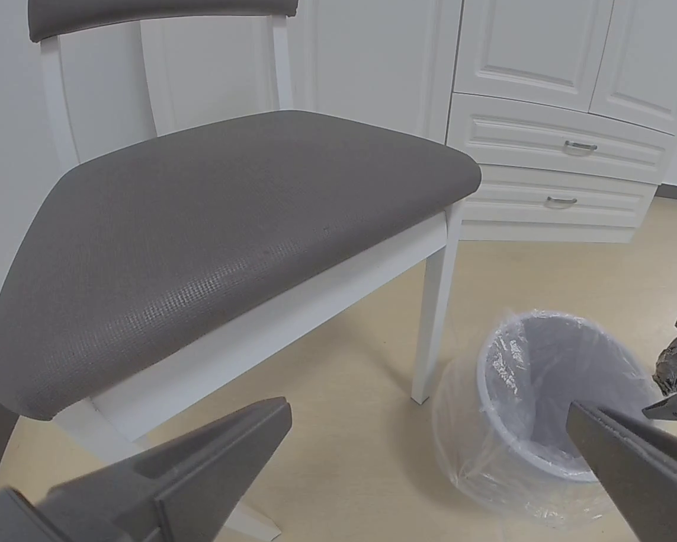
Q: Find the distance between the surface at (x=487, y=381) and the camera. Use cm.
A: approx. 31.1 centimetres
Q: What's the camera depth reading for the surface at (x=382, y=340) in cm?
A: approx. 64.5 centimetres
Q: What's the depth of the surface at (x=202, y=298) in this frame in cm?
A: approx. 13.9 centimetres
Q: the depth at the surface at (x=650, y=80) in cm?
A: approx. 46.8 centimetres
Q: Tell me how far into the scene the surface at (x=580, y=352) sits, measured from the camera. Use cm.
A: approx. 32.8 centimetres
